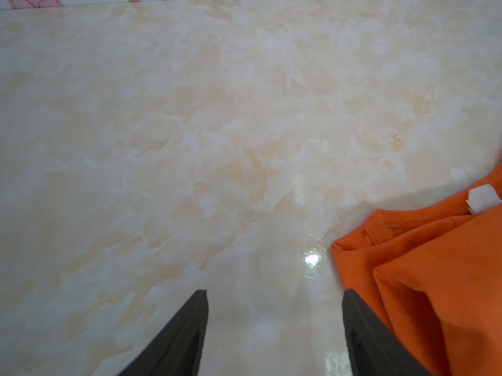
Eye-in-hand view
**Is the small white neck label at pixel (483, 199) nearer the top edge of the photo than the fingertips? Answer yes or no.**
Yes

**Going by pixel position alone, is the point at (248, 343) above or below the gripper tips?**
Below

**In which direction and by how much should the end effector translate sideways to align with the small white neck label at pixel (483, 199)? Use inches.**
Right 6.2 inches

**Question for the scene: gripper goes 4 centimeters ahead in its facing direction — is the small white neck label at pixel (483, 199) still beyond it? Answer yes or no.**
Yes

